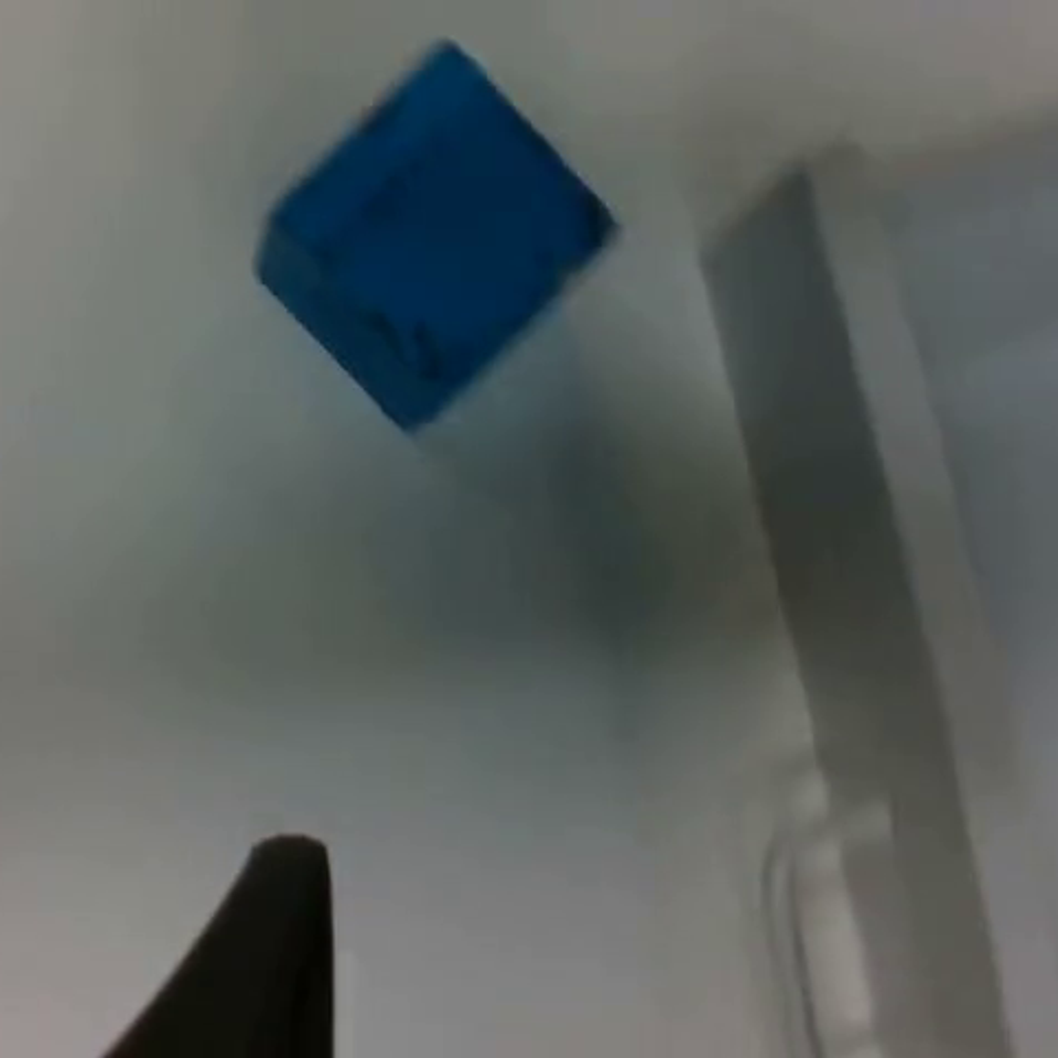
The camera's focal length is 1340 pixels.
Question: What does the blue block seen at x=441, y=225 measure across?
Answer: Something like 6.3 centimeters.

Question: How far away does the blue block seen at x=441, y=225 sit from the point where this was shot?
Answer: That's 25.5 centimeters.

